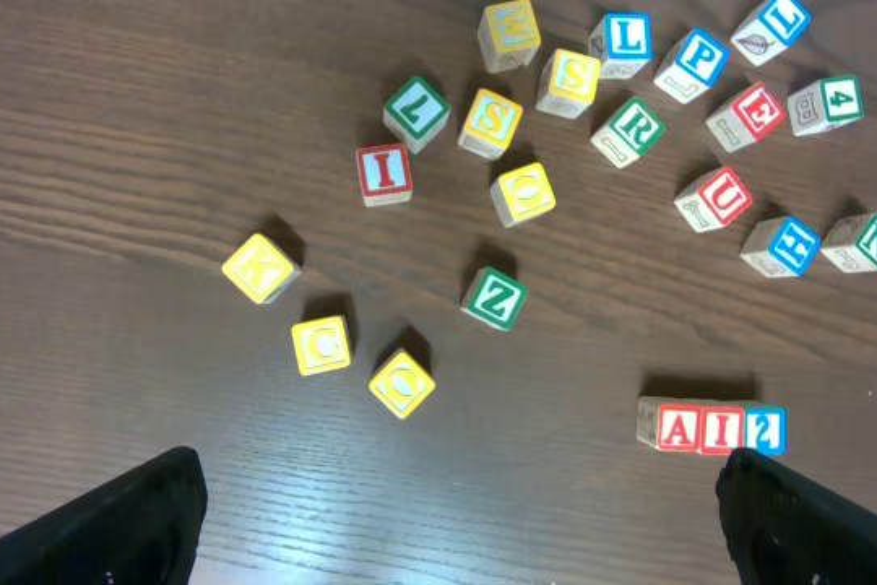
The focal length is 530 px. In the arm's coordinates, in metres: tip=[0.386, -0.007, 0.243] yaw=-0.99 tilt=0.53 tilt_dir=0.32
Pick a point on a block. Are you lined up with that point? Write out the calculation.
Block: at (260, 268)
Where the gripper would land: (398, 367)
Gap right in the image ≈ -0.080 m
Gap up in the image ≈ 0.056 m
Image right, in the arm's axes = (cos(yaw), sin(yaw)) = (cos(-0.99), sin(-0.99)) = (0.549, -0.836)
Image up, in the arm's axes = (-sin(yaw), cos(yaw)) = (0.836, 0.549)
Move = gap right · image right + gap up · image up = -0.080 · (0.549, -0.836) + 0.056 · (0.836, 0.549) = (0.003, 0.098) m
New position = tip + move = (0.386, -0.007) + (0.003, 0.098) = (0.389, 0.091) m
Length of the move = √(0.003² + 0.098²) = 0.098 m
Lined up (within 0.02 m)? 0.098 ≥ 0.02, so no
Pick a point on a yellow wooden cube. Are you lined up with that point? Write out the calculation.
Yellow wooden cube: at (400, 384)
Where the gripper would land: (398, 367)
Gap right in the image ≈ 0.001 m
Gap up in the image ≈ -0.009 m
Image right, in the arm's axes = (cos(yaw), sin(yaw)) = (cos(-0.99), sin(-0.99)) = (0.549, -0.836)
Image up, in the arm's axes = (-sin(yaw), cos(yaw)) = (0.836, 0.549)
Move = gap right · image right + gap up · image up = 0.001 · (0.549, -0.836) + (-0.009) · (0.836, 0.549) = (-0.007, -0.006) m
New position = tip + move = (0.386, -0.007) + (-0.007, -0.006) = (0.379, -0.013) m
Length of the move = √((-0.007)² + (-0.006)²) = 0.009 m
Lined up (within 0.02 m)? 0.009 < 0.02, so yes
